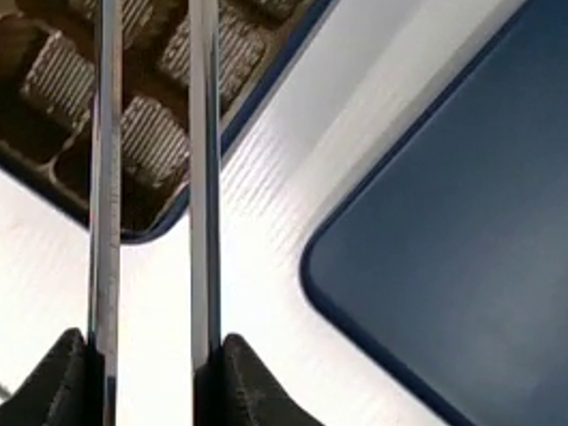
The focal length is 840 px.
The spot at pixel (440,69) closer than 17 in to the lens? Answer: yes
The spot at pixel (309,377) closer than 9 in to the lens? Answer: no
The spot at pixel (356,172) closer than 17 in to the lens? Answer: yes
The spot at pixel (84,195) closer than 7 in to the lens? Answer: no
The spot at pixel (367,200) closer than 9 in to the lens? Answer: no
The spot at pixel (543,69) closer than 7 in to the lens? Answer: no
